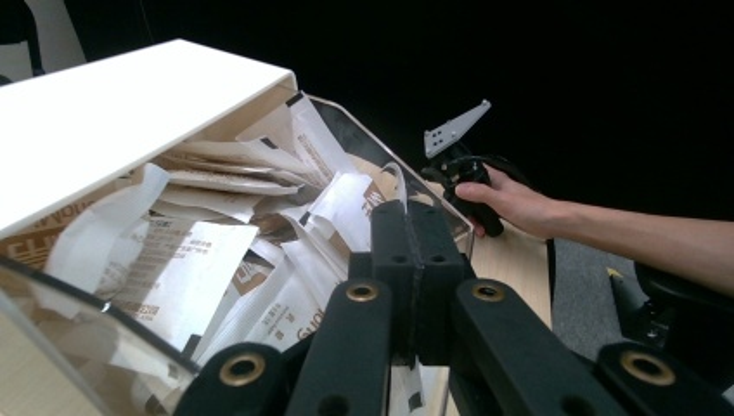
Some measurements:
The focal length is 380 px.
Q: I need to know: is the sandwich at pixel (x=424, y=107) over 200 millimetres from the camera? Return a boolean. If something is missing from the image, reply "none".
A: none
